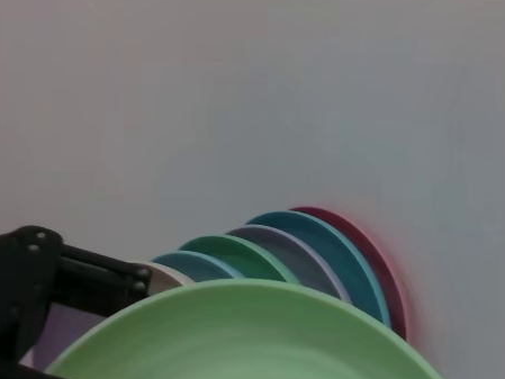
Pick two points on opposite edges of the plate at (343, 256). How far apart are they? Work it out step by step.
Real span ~ 11.8 cm
Edges: (272, 211), (383, 296)
Span in pixels = sqrt((383 - 272)**2 + (296 - 211)**2) = 140 px
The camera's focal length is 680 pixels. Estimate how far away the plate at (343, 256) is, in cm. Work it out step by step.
Distance from the camera = focal length * real span / span in pixels = 680 * 11.8 / 140 = 57.3 cm
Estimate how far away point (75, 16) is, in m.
0.68
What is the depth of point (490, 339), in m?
0.54
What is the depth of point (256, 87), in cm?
58.6
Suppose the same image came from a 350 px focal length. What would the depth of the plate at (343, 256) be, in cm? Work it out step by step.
Distance from the camera = focal length * real span / span in pixels = 350 * 11.8 / 140 = 29.5 cm
